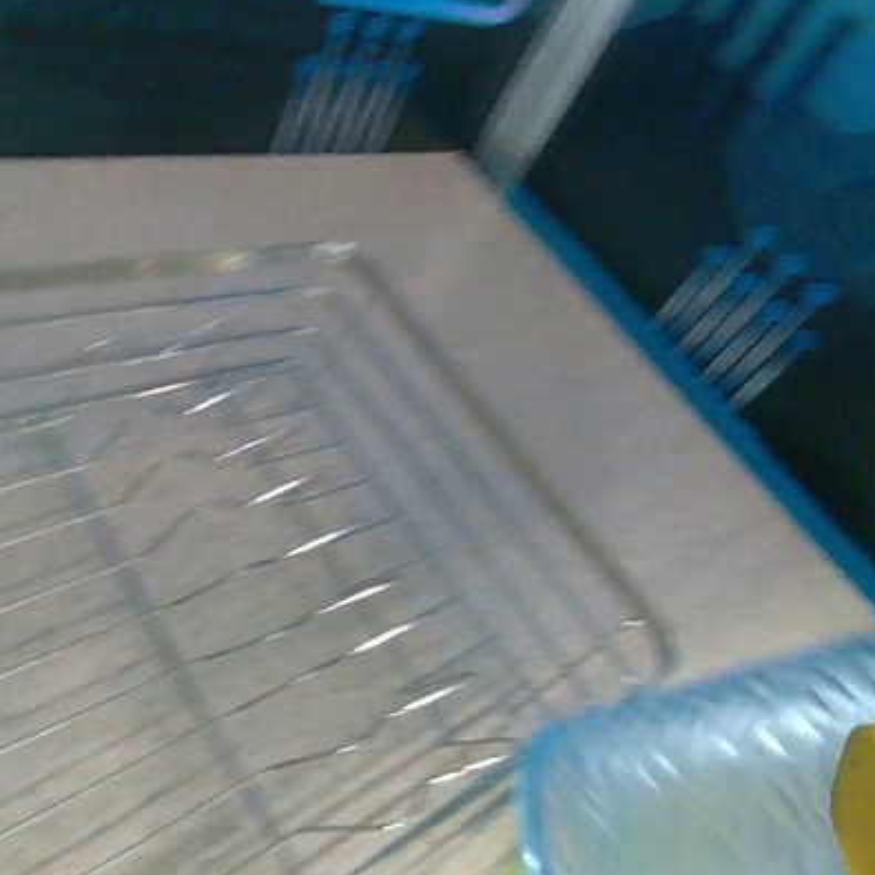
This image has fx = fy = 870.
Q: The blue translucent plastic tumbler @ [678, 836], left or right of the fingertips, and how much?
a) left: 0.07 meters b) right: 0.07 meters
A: b) right: 0.07 meters
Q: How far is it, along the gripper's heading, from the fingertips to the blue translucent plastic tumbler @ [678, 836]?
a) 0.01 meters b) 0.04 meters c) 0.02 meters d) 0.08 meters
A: d) 0.08 meters
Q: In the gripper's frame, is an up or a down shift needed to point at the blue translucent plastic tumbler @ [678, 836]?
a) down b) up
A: a) down
